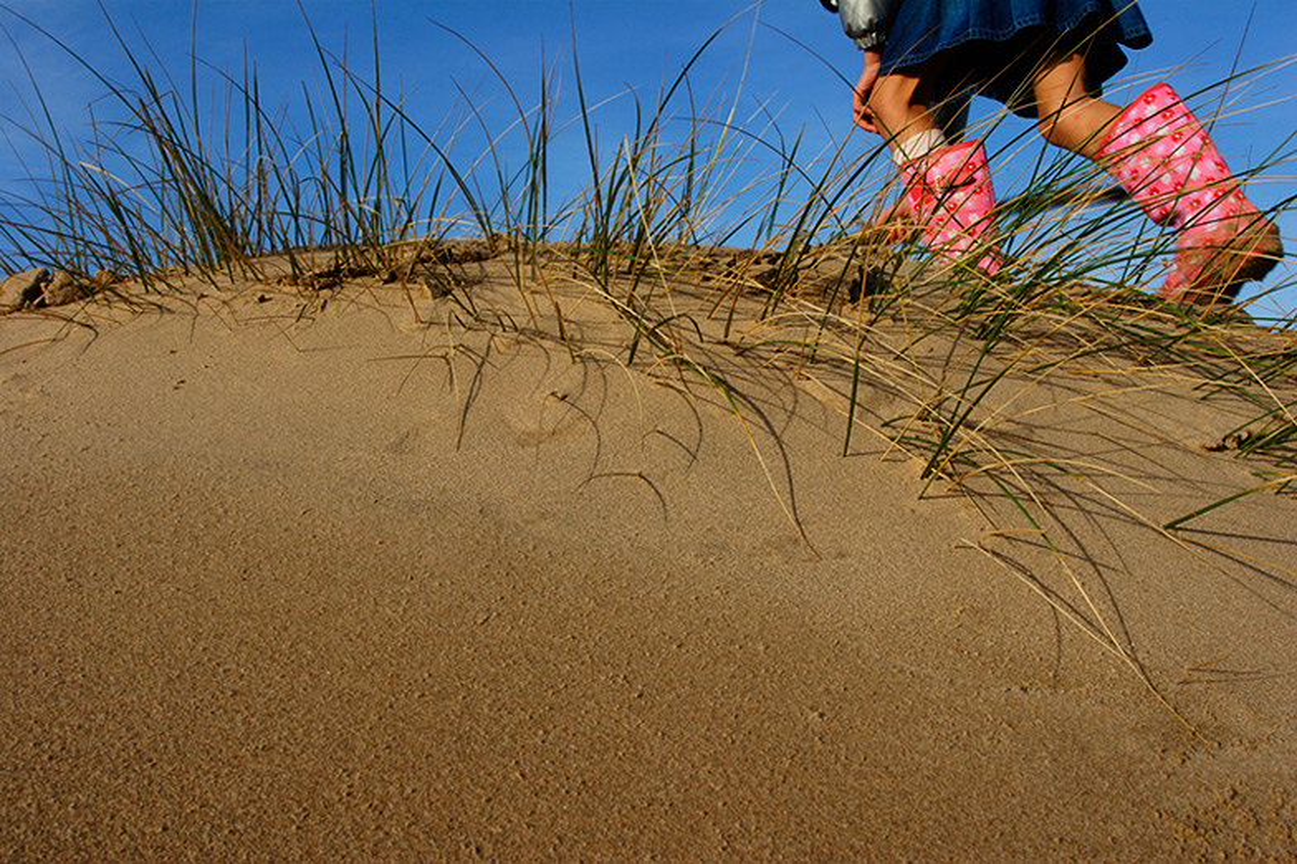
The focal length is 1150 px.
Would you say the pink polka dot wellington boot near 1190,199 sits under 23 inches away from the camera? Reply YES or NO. NO.
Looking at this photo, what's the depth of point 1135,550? 33.6 inches.
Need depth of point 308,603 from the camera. 29.8 inches.
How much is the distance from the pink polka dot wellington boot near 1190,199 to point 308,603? 38.8 inches.
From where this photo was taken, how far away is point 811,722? 27.7 inches.
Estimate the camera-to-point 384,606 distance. 29.8 inches.
